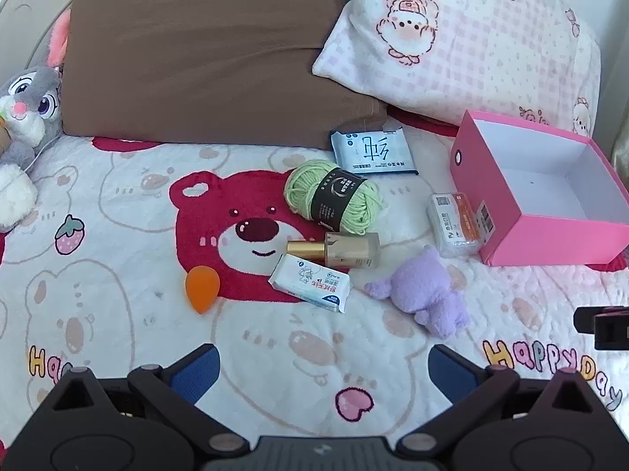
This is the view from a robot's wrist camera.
Answer right or left: where is the blue-and-white tissue pack relative to the orange makeup sponge in the photo? Right.
If the orange makeup sponge stays put, which way does the small white wipes packet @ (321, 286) go to reach it, right or left? Left.
To end up at the purple plush toy, should the small white wipes packet be nudged left or right? Right.
In screen terms, is the blue-and-white tissue pack up or down from the purple plush toy? Up.
